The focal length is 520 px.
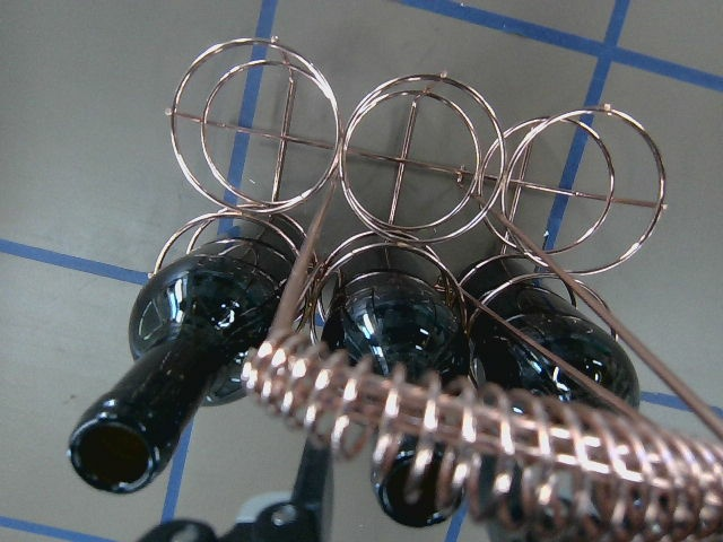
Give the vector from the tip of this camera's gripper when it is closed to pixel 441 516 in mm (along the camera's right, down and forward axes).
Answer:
(14, 26, 21)

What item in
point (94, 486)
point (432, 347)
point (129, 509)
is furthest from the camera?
point (129, 509)

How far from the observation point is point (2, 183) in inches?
15.01

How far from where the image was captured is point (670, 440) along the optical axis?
0.081 metres

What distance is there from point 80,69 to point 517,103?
0.310 m

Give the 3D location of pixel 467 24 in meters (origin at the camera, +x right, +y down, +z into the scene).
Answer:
(0.069, -0.170, 0.363)

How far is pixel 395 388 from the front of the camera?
0.078 meters

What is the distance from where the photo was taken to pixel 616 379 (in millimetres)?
232

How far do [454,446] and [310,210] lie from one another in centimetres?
31.9

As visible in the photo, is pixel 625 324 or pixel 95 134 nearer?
pixel 95 134

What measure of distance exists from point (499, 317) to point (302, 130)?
0.199 meters

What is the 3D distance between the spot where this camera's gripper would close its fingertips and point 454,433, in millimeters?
89

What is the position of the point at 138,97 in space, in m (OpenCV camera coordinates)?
(-0.163, -0.121, 0.369)

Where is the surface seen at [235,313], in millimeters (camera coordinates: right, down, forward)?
(-56, 19, 220)

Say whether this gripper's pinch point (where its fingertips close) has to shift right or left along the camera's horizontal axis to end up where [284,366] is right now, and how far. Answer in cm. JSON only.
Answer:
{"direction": "left", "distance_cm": 2.3}

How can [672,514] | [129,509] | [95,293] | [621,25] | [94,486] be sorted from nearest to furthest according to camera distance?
[672,514] < [94,486] < [621,25] < [95,293] < [129,509]

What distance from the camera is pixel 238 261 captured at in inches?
9.52

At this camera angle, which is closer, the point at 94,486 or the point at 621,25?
the point at 94,486

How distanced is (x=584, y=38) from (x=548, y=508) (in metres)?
0.366

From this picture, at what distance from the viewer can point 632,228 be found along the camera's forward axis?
393 mm

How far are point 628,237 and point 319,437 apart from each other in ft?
1.235

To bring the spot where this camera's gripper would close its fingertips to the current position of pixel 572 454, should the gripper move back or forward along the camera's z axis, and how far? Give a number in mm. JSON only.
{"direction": "back", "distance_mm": 81}

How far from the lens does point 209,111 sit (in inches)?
14.66

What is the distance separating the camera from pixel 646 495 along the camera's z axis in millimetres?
80

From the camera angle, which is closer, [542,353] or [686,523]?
[686,523]

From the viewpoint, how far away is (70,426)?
16.66 inches

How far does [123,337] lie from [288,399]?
0.377m
